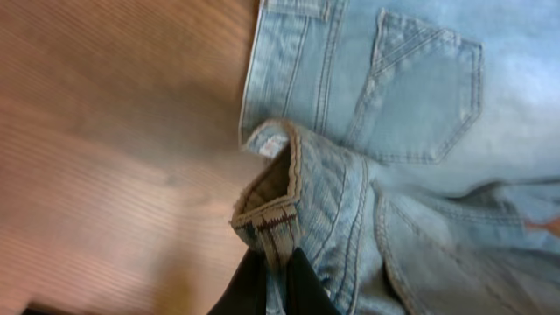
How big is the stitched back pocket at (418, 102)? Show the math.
Actual size ≈ 12.8 cm
Edges: (402, 162), (439, 28)
Size in the image = √((439 − 402)² + (162 − 28)²) = 139 px
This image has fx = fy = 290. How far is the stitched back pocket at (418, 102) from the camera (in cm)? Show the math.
Distance = focal length × actual size ÷ size in the image = 290 × 12.8 ÷ 139 = 26.7 cm
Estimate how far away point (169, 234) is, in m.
0.289
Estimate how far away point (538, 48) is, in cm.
26.6
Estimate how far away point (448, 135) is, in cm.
28.8
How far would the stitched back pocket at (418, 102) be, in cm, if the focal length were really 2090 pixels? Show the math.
Distance = focal length × actual size ÷ size in the image = 2090 × 12.8 ÷ 139 = 192.5 cm
